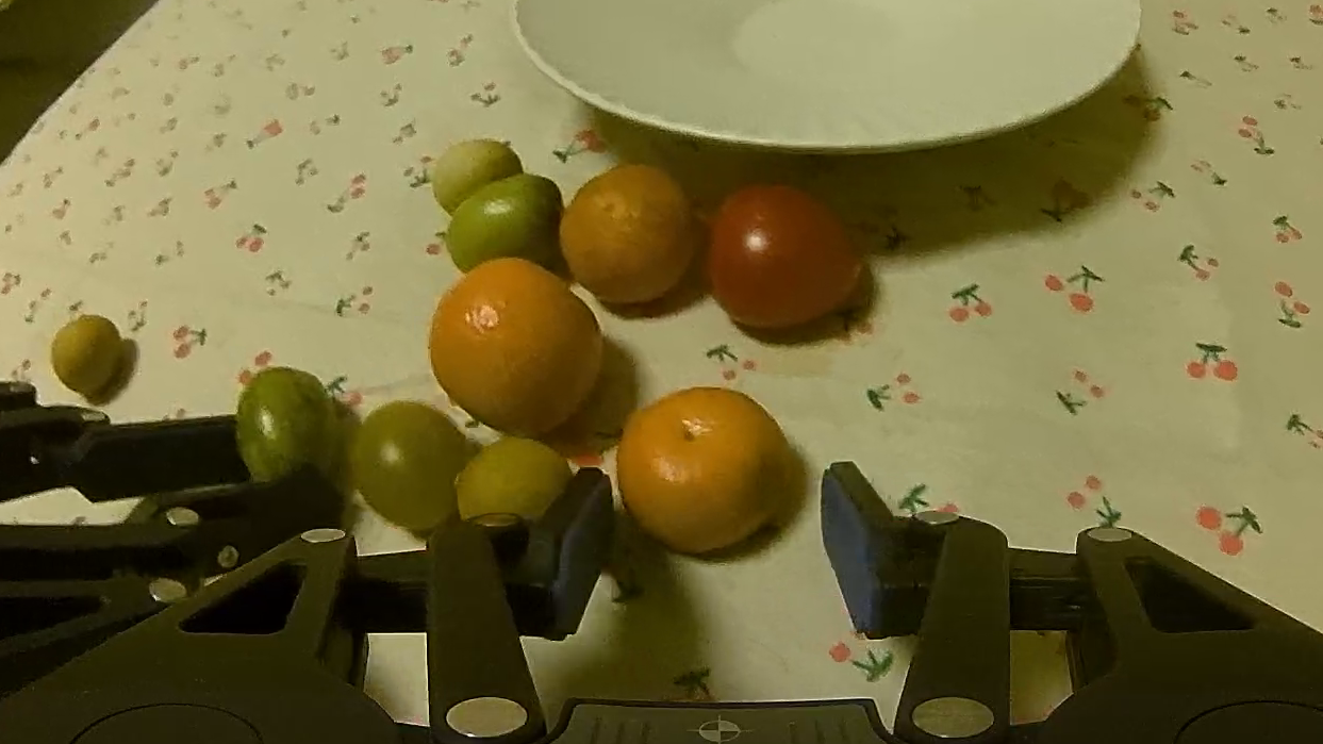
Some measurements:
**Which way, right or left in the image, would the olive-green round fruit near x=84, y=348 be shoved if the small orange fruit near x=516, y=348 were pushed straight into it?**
left

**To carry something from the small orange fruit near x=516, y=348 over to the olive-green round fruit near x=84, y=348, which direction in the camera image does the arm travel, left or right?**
left

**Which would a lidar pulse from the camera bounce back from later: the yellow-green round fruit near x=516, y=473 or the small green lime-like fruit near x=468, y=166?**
the small green lime-like fruit

